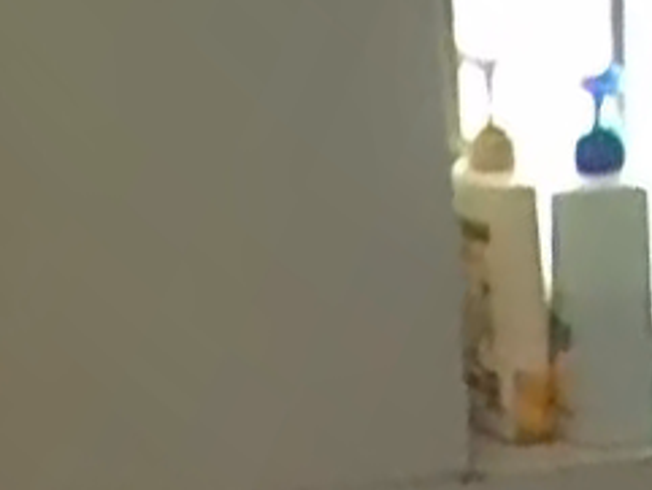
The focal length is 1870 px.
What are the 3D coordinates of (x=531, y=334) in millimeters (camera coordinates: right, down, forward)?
(135, 59, 1239)

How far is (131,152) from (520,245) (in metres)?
0.260

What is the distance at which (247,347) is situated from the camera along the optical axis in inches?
48.75

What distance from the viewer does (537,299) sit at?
126.2cm

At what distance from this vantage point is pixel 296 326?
3.928 feet

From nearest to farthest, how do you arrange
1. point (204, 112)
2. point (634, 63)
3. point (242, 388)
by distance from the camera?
point (204, 112)
point (242, 388)
point (634, 63)

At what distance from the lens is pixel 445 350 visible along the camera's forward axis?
46.21 inches

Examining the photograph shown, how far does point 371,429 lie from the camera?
1234 mm

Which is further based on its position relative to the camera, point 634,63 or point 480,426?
point 634,63

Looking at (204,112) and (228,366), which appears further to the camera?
(228,366)

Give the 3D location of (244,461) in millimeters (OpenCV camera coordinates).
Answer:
(-57, 151, 1301)

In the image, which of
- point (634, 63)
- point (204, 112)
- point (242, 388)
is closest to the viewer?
point (204, 112)

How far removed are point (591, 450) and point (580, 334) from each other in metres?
0.079

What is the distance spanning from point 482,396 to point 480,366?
0.89 inches

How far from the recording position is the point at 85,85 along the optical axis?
3.971ft

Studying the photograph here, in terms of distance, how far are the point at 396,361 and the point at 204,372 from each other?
0.162 m

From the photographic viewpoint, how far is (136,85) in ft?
3.874

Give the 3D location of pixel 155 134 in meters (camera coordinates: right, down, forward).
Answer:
(-0.107, -0.070, 1.179)

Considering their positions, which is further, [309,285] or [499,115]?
[499,115]

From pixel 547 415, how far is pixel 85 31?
0.394m

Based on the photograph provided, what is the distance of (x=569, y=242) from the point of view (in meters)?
1.260

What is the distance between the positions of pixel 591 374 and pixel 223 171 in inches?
12.10

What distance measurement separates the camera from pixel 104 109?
121.5 centimetres
